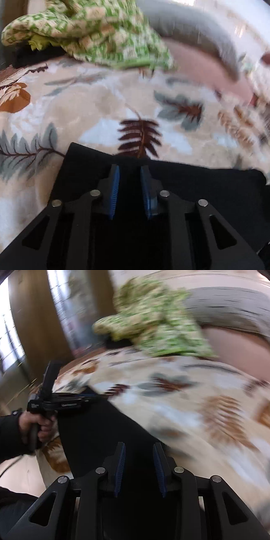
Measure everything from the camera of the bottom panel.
- What's the camera depth reading for the pants at pixel (96, 428)?
- Seen from the camera, the pants at pixel (96, 428) lies at a depth of 241 millimetres.
- The point at (192, 316) vs the point at (32, 399), which is nearer the lens?
- Of the point at (192, 316) and the point at (32, 399), nearest the camera position is the point at (32, 399).
- Which is more close to camera, the point at (146, 368) or the point at (232, 475)?
- Between the point at (146, 368) and the point at (232, 475), the lens is nearest to the point at (232, 475).
- How far off is the point at (98, 392) from whoever took this picture?
- From where the picture was taken, the point at (98, 392) is about 367 millimetres away.
- Is the point at (213, 453) nearer than 80 millimetres to the camera or not? (Y/N)
- N.
